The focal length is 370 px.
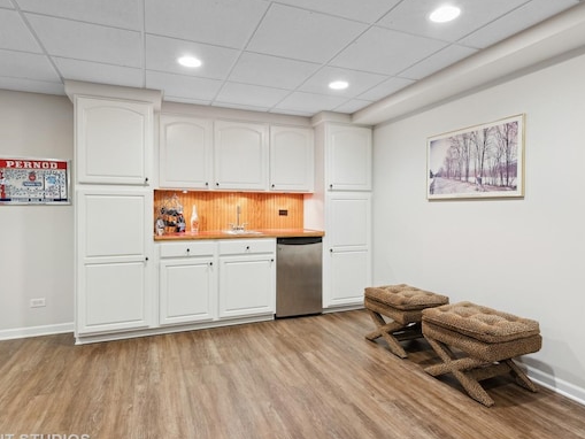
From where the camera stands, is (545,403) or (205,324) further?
(205,324)

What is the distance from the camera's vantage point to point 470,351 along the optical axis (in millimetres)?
2366

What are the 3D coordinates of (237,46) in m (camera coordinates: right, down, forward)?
(-0.39, -1.23, 2.60)

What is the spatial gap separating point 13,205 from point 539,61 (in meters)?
4.68

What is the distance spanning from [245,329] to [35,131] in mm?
2888

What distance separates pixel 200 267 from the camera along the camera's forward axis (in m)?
3.82

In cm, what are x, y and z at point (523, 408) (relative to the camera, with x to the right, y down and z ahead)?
(145, 119, 229)

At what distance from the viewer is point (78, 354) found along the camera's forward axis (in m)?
3.18

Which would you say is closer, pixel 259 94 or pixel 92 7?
pixel 92 7

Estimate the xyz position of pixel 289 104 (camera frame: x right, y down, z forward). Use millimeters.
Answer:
(-38, -1268, 4022)

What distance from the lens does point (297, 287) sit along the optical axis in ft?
14.0

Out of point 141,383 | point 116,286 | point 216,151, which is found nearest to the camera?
point 141,383

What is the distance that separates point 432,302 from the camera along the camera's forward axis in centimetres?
316

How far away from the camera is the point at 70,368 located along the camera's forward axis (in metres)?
2.89

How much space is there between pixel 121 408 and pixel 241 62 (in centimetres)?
258

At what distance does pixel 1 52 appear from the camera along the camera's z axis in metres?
2.67

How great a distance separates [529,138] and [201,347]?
3.19 metres

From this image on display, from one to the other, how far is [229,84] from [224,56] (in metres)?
0.62

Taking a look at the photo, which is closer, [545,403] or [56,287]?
[545,403]

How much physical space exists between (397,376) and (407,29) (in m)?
2.43

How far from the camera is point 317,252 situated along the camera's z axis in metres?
4.37

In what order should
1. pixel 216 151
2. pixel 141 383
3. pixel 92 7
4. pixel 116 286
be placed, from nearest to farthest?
pixel 92 7 → pixel 141 383 → pixel 116 286 → pixel 216 151

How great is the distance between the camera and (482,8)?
2093mm
